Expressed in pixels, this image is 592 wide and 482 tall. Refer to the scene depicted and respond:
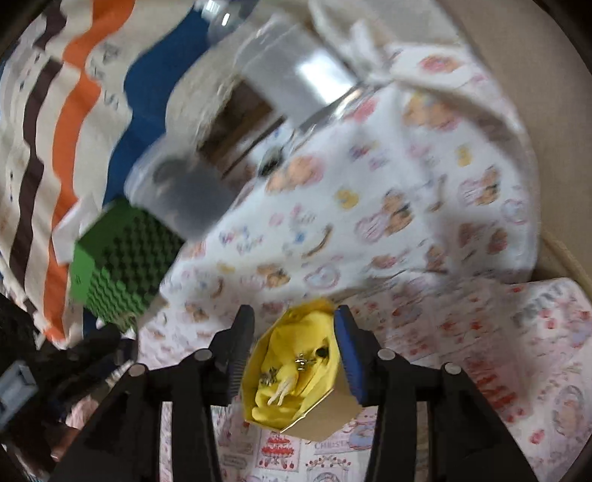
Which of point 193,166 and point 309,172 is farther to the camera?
point 193,166

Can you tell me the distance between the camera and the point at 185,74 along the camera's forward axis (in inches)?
6.37

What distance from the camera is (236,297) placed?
25.0 centimetres

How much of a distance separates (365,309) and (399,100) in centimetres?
18.1

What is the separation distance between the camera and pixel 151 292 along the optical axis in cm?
25.1

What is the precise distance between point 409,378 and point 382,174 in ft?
0.45

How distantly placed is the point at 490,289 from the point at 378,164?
0.437 feet

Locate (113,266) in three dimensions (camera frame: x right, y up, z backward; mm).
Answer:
(-226, -29, -221)

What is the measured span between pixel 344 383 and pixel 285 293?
0.429 feet

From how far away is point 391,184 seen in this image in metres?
0.16

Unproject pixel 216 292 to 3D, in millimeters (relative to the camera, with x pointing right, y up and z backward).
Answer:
(-90, -57, -247)

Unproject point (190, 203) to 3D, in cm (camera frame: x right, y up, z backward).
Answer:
(-10.4, 3.8, -21.0)

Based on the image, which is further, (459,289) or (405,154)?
(459,289)

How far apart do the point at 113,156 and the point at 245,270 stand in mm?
253

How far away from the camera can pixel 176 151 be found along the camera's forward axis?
0.634 feet

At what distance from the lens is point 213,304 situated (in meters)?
0.26

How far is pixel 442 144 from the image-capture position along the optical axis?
0.441 feet

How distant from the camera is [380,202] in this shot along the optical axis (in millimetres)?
170

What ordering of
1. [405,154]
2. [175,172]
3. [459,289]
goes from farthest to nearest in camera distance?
[175,172] > [459,289] > [405,154]

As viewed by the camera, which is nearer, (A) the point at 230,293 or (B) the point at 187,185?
(B) the point at 187,185

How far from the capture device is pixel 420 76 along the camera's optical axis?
109 millimetres

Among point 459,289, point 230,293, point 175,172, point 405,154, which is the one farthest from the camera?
point 230,293

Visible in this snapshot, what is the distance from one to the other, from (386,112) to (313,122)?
0.08m
